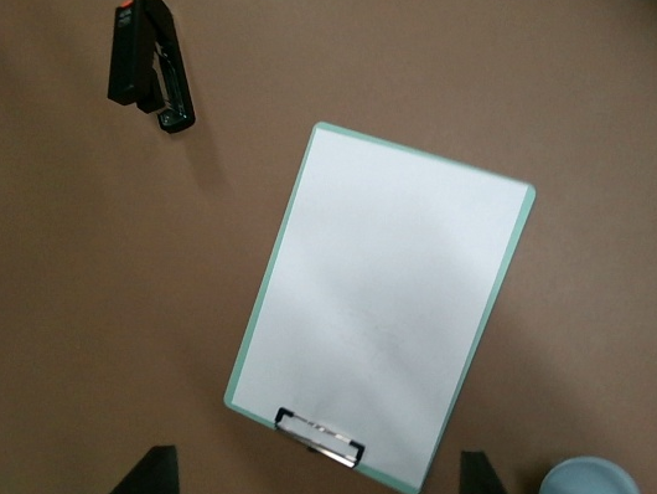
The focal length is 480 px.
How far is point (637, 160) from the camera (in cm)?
40.4
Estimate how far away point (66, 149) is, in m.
0.565
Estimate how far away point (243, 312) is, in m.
0.504
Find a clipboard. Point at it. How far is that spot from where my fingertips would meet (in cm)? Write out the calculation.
Where the fingertips would meet: at (323, 461), depth ≈ 16.4 cm
Clipboard: at (383, 312), depth ≈ 46.2 cm
Forward = object depth − fingertip depth = 46.2 − 16.4 = 29.8 cm
Right of the fingertips ≈ 3.8 cm
Down from the fingertips ≈ -3.5 cm
Distance = √(forward² + right² + down²) = √(29.8² + 3.8² + (-3.5)²) = 30.2 cm
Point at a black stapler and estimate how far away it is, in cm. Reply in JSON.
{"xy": [149, 63], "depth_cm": 46.0}
